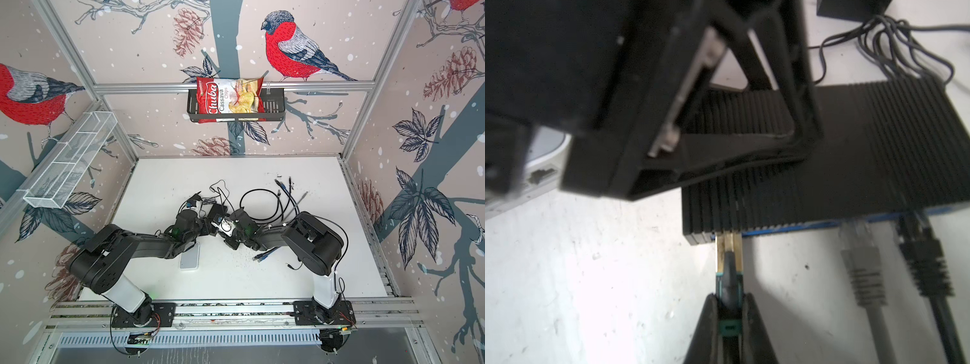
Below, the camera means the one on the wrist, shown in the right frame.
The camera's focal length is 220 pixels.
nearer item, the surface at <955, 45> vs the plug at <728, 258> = The plug at <728, 258>.
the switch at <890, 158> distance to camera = 4.0 inches.
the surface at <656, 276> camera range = 4.1 inches.
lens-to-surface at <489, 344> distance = 3.7 inches.
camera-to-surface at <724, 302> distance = 3.4 inches.
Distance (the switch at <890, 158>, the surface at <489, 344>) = 7.7 inches.
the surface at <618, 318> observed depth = 3.9 inches.
